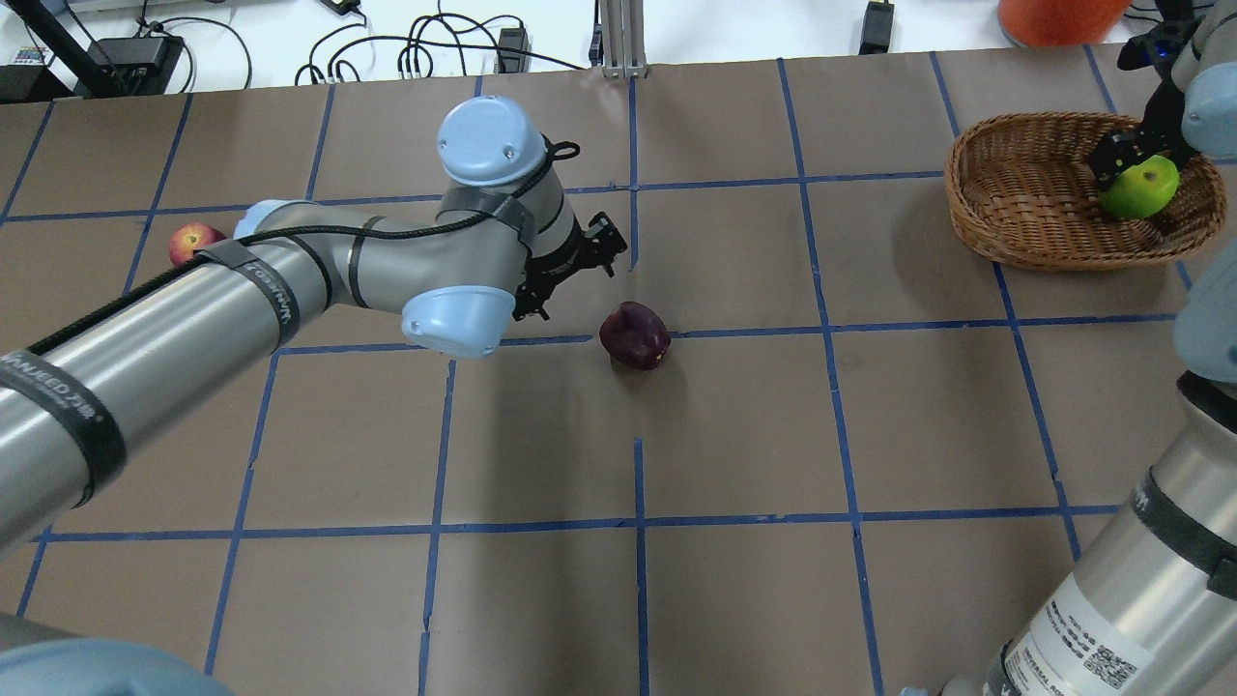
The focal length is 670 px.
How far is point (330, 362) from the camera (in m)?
0.898
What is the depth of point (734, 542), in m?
0.772
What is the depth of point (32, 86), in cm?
117.4
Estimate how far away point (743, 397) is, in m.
0.839
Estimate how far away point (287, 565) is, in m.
0.788
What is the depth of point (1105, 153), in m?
0.800
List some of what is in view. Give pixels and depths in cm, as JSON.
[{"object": "red yellow apple", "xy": [187, 237], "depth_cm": 90.7}, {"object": "green apple", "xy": [1142, 189], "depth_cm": 82.5}, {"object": "dark red apple", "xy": [635, 337], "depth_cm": 81.1}, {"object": "woven wicker basket", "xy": [1021, 189], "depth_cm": 92.2}, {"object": "black monitor stand", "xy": [125, 66], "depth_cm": 122.7}, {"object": "aluminium frame post", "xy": [623, 51], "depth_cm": 102.2}]
